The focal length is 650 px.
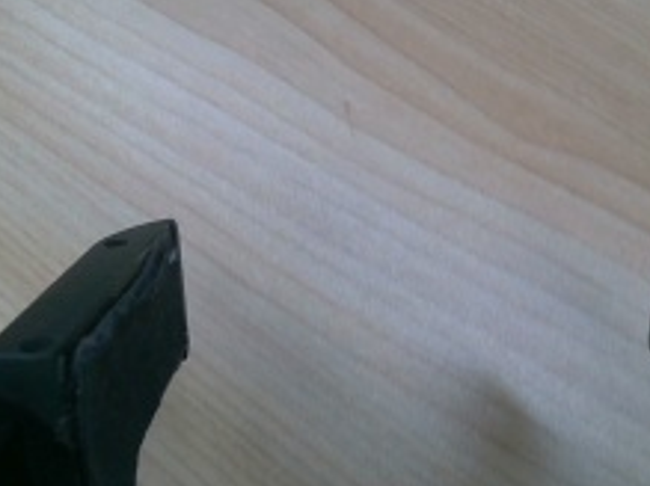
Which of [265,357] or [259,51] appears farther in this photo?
[259,51]

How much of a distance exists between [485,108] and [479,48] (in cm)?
1.9

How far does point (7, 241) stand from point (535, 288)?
109 millimetres

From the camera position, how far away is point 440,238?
0.460 ft

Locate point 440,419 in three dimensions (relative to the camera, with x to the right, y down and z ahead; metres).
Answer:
(0.022, 0.034, 0.125)

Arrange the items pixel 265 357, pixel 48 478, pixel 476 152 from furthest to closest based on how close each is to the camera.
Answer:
pixel 476 152 → pixel 265 357 → pixel 48 478

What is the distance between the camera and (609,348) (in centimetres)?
13.4

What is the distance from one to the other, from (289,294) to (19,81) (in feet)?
0.254

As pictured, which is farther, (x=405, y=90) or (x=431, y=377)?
(x=405, y=90)

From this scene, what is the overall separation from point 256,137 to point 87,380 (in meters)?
0.089

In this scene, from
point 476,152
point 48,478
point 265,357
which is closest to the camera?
point 48,478

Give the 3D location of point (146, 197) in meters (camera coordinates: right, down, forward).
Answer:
(-0.037, -0.010, 0.137)

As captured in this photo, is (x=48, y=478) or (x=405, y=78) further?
(x=405, y=78)

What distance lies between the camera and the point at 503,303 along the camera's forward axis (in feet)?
0.445

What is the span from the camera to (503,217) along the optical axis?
14.4cm

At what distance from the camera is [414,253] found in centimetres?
13.8

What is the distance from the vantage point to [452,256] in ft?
0.455

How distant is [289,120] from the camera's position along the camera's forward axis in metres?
0.149

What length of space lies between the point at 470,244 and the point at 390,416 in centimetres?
4.1

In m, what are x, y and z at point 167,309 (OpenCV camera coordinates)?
(-0.021, 0.009, 0.088)

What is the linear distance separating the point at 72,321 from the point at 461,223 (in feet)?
0.306

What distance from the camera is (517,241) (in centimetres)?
14.2

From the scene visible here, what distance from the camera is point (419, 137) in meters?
0.150
